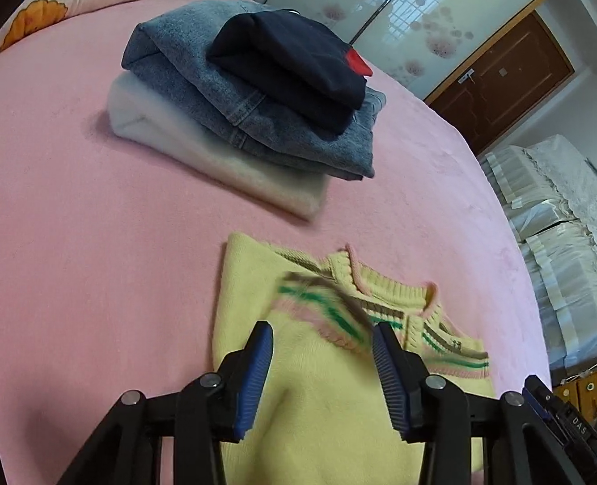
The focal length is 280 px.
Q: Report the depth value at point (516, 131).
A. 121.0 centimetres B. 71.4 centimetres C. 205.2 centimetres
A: C. 205.2 centimetres
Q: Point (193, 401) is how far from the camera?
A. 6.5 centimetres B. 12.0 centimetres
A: A. 6.5 centimetres
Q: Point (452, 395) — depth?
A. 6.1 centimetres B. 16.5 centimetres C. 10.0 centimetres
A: A. 6.1 centimetres
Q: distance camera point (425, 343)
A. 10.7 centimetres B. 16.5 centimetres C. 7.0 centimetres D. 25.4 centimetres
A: D. 25.4 centimetres
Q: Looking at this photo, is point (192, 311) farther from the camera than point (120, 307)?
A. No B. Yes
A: B. Yes
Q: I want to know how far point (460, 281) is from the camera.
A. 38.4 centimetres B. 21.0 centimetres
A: A. 38.4 centimetres
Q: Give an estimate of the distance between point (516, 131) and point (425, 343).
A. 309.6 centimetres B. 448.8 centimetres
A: A. 309.6 centimetres
